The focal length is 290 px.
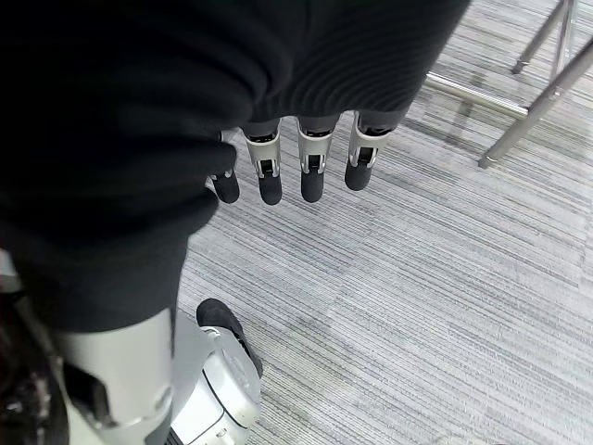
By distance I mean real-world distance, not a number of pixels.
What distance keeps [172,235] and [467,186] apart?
2.595 ft

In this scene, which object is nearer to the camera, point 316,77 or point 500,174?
point 316,77

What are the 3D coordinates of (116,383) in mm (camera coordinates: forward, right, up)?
(83, -47, -42)

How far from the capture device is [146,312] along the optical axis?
0.074 metres

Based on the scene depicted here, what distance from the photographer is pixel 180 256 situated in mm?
71

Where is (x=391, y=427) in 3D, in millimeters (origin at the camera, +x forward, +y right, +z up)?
(532, 201, -350)

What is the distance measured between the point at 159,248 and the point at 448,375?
66.1cm

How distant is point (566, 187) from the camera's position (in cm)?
69.3

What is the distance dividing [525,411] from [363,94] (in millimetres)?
736

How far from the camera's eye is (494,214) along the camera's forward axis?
2.184 ft

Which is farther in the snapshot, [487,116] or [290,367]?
[487,116]

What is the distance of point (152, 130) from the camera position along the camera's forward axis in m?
0.047

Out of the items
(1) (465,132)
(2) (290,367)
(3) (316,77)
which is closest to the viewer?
(3) (316,77)

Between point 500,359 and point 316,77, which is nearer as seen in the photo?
point 316,77

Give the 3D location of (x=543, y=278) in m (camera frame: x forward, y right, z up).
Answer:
(0.616, 0.559, -0.089)

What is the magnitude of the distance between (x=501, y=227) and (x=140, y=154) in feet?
2.623

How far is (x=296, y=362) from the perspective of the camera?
565 mm

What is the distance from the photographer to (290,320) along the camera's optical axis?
1.928ft

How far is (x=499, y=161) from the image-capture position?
715mm

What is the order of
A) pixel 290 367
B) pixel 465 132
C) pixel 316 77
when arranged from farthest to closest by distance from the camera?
pixel 465 132 > pixel 290 367 > pixel 316 77

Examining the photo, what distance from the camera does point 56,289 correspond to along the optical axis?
2.42 inches

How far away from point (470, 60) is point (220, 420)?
1.080 m

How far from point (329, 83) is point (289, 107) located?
0.041 ft
